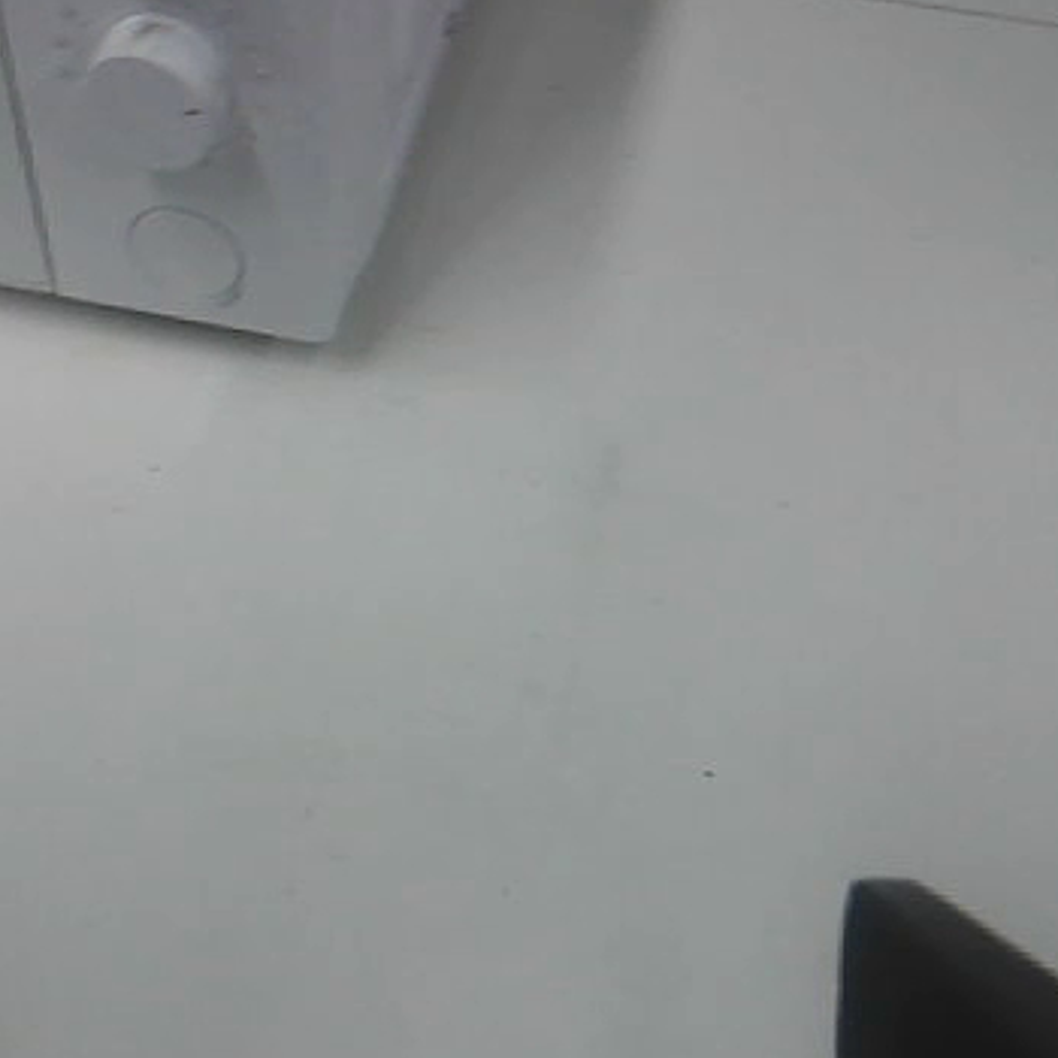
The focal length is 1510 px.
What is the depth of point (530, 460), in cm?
47.1
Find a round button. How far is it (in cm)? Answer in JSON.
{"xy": [185, 252], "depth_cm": 44.8}
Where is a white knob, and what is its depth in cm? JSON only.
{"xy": [158, 74], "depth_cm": 37.9}
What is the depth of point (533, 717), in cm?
42.1
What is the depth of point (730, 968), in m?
0.38
